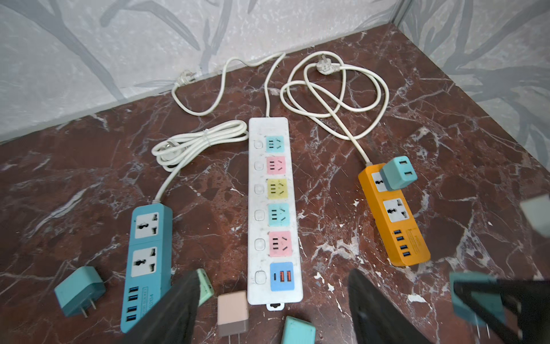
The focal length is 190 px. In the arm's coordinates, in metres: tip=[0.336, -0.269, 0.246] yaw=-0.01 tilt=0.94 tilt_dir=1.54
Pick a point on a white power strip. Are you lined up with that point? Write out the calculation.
White power strip: at (273, 253)
Going straight down, the gripper lands at: (267, 278)
Offset right in the picture: about 0.009 m
Offset up in the picture: about 0.031 m
Picture right, in the arm's axes = (cos(yaw), sin(yaw)) = (cos(-0.01), sin(-0.01)) = (1.000, -0.010)
Picture up, in the arm's axes = (-sin(yaw), cos(yaw)) = (0.010, 1.000)
Move = offset right * picture right + offset up * picture up = 0.009 * (1.000, -0.010) + 0.031 * (0.010, 1.000) = (0.009, 0.031) m
Goal = tip + move = (0.336, -0.269) + (0.009, 0.031) = (0.345, -0.238) m
Length of the move = sqrt(0.009^2 + 0.031^2) = 0.032 m
Lined up (within 0.02 m)? 0.032 >= 0.02, so no
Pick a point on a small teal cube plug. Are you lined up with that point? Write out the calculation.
Small teal cube plug: at (81, 289)
Going straight down, the gripper lands at: (267, 278)
Offset right in the picture: about -0.262 m
Offset up in the picture: about -0.013 m
Picture right, in the arm's axes = (cos(yaw), sin(yaw)) = (cos(-0.01), sin(-0.01)) = (1.000, -0.010)
Picture up, in the arm's axes = (-sin(yaw), cos(yaw)) = (0.010, 1.000)
Move = offset right * picture right + offset up * picture up = -0.262 * (1.000, -0.010) + (-0.013) * (0.010, 1.000) = (-0.262, -0.010) m
Goal = tip + move = (0.336, -0.269) + (-0.262, -0.010) = (0.074, -0.279) m
Length of the move = sqrt((-0.262)^2 + (-0.010)^2) = 0.262 m
Lined up (within 0.02 m)? 0.262 >= 0.02, so no
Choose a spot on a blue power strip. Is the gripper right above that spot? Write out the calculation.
Blue power strip: at (149, 250)
Going straight down, the gripper lands at: (267, 278)
Offset right in the picture: about -0.177 m
Offset up in the picture: about 0.036 m
Picture right, in the arm's axes = (cos(yaw), sin(yaw)) = (cos(-0.01), sin(-0.01)) = (1.000, -0.010)
Picture up, in the arm's axes = (-sin(yaw), cos(yaw)) = (0.010, 1.000)
Move = offset right * picture right + offset up * picture up = -0.177 * (1.000, -0.010) + 0.036 * (0.010, 1.000) = (-0.177, 0.038) m
Goal = tip + move = (0.336, -0.269) + (-0.177, 0.038) = (0.159, -0.231) m
Length of the move = sqrt((-0.177)^2 + 0.038^2) = 0.181 m
Lined up (within 0.02 m)? 0.181 >= 0.02, so no
